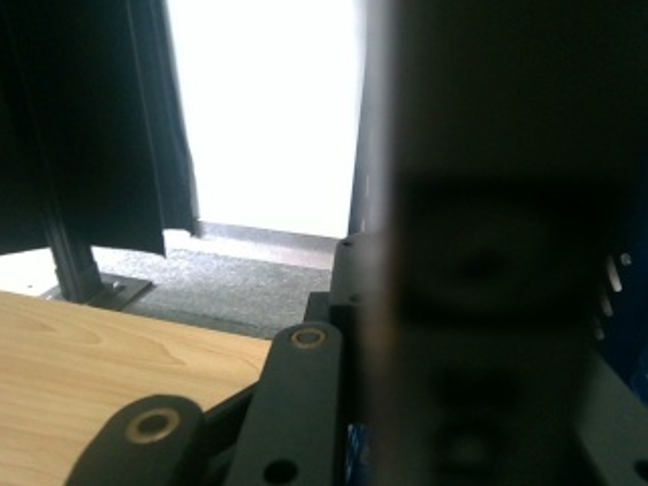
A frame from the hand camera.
For this image, is the surface at x=294, y=185 less than 3 m away from the camera? Format: JSON
Answer:
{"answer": true}
Distance, the surface at x=235, y=156 to the surface at x=274, y=258? Report lengths in m. Format: JSON
Answer:
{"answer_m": 0.43}
Depth check: which is nearer the camera, the surface at x=274, y=258 or the surface at x=329, y=21? Format: JSON
Answer:
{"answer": "surface at x=329, y=21"}
Say the depth of the surface at x=136, y=177. Report lengths in m. Format: JSON
Answer:
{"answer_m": 1.38}
What's the distance to the surface at x=268, y=387 from the camera position? Report lengths in m. Format: JSON
Answer:
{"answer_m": 0.07}
From the camera's point of view, is the surface at x=235, y=156 more than 4 m away? Format: JSON
Answer:
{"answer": false}
